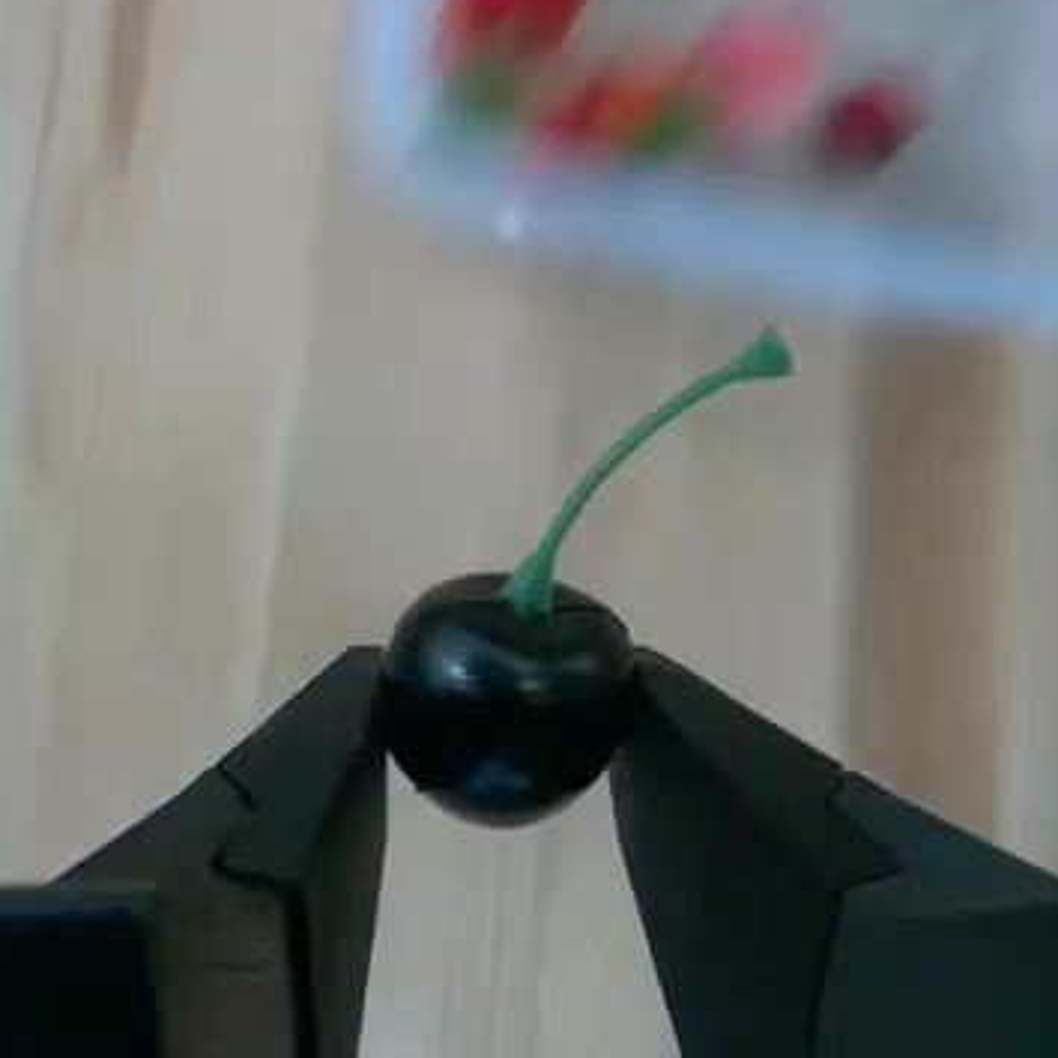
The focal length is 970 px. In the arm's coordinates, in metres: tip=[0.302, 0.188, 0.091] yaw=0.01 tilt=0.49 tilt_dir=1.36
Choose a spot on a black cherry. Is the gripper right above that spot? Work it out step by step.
Black cherry: pixel (503, 694)
Going straight down, the gripper lands at: (515, 698)
Error right in the picture ≈ -0.005 m
Error up in the picture ≈ 0.001 m
Picture right, in the arm's axes = (cos(yaw), sin(yaw)) = (cos(0.01), sin(0.01)) = (1.000, 0.010)
Picture up, in the arm's axes = (-sin(yaw), cos(yaw)) = (-0.010, 1.000)
Move = error right * picture right + error up * picture up = -0.005 * (1.000, 0.010) + 0.001 * (-0.010, 1.000) = (-0.005, 0.001) m
New position = tip + move = (0.302, 0.188) + (-0.005, 0.001) = (0.297, 0.189) m
Distance to move = sqrt((-0.005)^2 + 0.001^2) = 0.005 m
Lined up (within 0.02 m)? 0.005 < 0.02, so yes
